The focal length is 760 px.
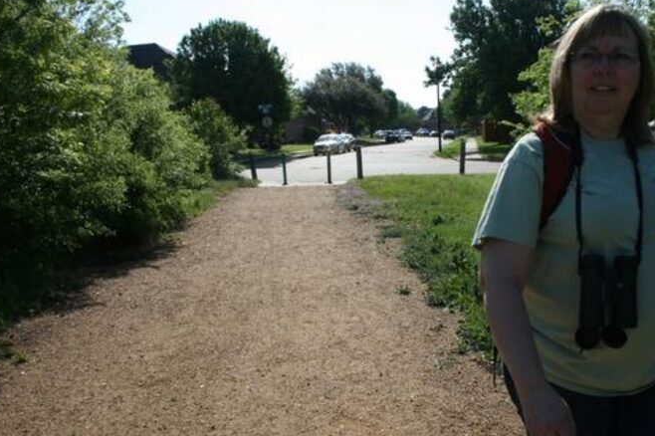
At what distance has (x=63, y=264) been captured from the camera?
9099 millimetres

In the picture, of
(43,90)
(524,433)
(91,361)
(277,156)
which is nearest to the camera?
(524,433)

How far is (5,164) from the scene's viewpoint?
7276 millimetres

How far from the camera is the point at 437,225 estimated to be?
11062 millimetres

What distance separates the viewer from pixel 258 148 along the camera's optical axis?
60588mm

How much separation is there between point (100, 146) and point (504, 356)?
25.0 feet

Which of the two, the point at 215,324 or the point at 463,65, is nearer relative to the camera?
the point at 215,324

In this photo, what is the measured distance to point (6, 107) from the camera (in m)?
7.08

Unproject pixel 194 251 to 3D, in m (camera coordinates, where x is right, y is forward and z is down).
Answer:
(-1.84, 10.58, 0.46)

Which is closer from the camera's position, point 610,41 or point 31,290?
point 610,41

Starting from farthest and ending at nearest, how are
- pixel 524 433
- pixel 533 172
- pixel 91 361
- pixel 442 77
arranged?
pixel 442 77, pixel 91 361, pixel 524 433, pixel 533 172

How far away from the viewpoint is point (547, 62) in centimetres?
1280

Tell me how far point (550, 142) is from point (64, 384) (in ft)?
13.7

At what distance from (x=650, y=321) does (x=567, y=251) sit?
0.31 metres

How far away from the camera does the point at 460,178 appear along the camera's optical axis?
63.5ft

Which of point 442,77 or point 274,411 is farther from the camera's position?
point 442,77

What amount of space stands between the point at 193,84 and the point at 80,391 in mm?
52265

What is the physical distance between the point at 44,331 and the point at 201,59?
51.0 m

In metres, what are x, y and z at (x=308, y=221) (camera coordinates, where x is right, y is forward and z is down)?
(-0.34, 13.30, 0.06)

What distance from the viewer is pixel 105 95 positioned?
26.3 ft

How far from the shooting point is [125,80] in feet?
41.3

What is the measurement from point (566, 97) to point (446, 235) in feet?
25.4

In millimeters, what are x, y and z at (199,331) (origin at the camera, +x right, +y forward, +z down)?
(-1073, 6384, 957)
